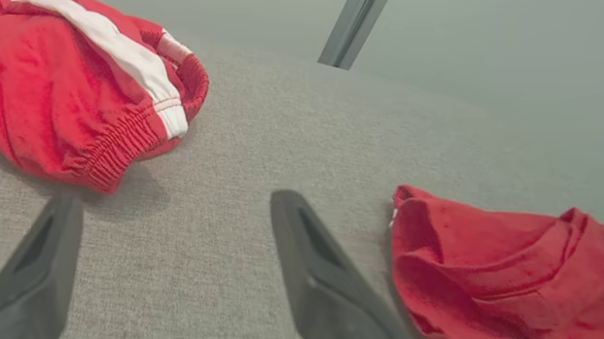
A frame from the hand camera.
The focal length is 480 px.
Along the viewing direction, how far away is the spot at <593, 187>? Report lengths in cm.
47.0cm.
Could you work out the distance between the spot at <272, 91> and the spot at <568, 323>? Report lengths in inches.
9.3in.
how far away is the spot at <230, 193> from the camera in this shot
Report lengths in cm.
26.7cm.
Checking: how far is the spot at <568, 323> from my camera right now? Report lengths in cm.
25.1cm.
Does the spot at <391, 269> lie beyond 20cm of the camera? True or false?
True.
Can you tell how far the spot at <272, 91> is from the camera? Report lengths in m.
0.388m.
